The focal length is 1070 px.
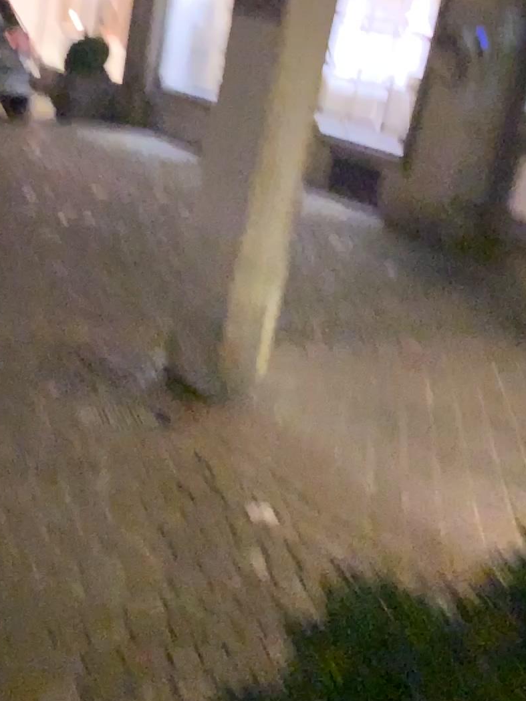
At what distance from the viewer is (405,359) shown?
4.93 m

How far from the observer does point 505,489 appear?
359 cm

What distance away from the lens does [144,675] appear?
2.24m

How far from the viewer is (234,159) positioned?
150 inches

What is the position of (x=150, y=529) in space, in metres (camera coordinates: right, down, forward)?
(-0.31, 0.49, 2.89)

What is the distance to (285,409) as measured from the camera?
4.00m

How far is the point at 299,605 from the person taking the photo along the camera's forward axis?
262cm

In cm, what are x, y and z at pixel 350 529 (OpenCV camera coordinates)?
(25, 52, 309)

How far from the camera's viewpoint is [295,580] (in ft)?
9.10

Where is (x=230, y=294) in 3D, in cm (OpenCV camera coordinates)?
(-12, -20, 389)

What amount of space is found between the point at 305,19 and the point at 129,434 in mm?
1508

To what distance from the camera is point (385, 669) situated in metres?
0.87

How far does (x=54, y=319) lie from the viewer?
15.1ft
